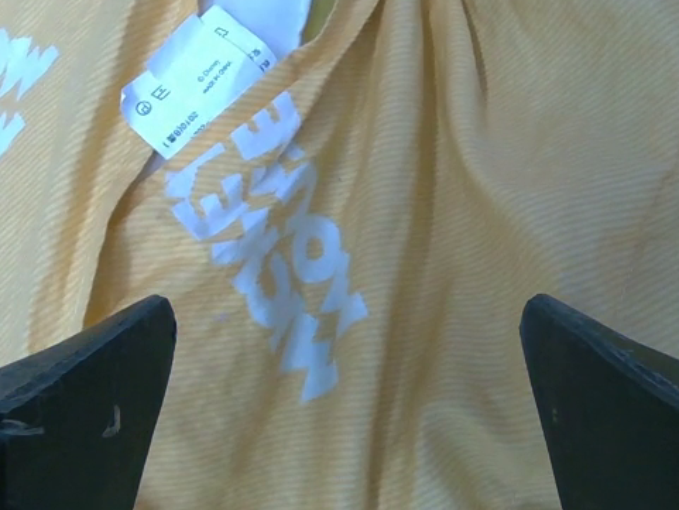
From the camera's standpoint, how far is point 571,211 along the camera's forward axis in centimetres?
20.2

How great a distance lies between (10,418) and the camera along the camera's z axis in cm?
8.0

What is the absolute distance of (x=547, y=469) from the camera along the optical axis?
7.50 inches

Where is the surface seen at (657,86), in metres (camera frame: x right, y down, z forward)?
(0.113, -0.060, 0.211)

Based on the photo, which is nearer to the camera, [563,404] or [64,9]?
[563,404]

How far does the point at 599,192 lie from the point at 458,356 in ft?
0.243

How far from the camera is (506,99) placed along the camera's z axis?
0.725 ft

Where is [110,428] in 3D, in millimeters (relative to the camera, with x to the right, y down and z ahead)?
(-41, 31, 112)

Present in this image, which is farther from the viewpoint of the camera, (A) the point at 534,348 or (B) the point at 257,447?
(B) the point at 257,447

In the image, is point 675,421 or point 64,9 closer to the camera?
point 675,421

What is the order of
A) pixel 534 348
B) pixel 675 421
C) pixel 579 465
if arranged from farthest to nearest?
pixel 534 348 → pixel 579 465 → pixel 675 421

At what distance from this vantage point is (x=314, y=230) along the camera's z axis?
215 millimetres

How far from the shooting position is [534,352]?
0.460 ft

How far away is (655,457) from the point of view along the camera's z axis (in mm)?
84

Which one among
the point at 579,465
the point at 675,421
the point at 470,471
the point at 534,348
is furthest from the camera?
the point at 470,471

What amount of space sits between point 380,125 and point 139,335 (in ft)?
0.400

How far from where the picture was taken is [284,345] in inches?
8.32

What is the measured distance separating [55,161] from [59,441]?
5.89 inches

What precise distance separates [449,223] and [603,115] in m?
0.069

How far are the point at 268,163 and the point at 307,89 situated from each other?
0.029m

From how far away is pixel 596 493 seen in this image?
10.6cm

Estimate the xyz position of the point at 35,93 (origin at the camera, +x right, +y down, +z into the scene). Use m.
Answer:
(-0.115, -0.061, 0.230)

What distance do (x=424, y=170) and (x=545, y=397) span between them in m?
0.103
